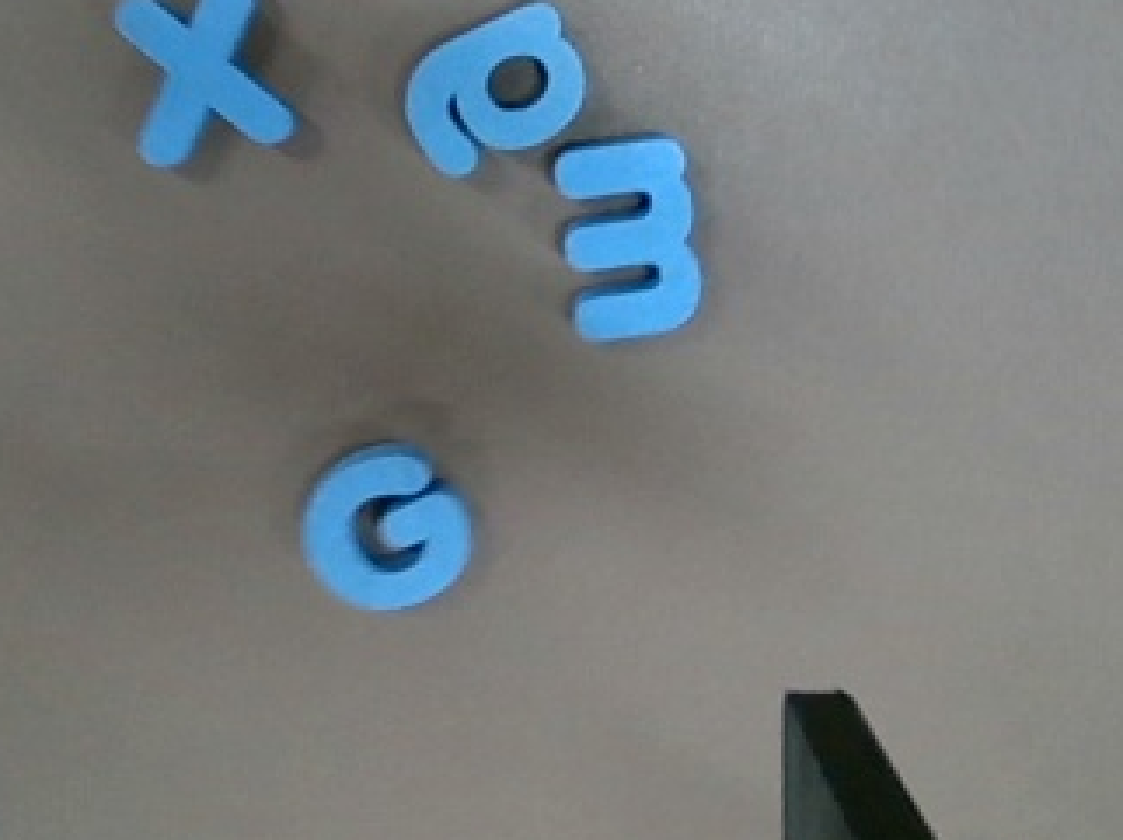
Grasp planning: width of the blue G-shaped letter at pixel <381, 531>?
approximately 3.0 cm
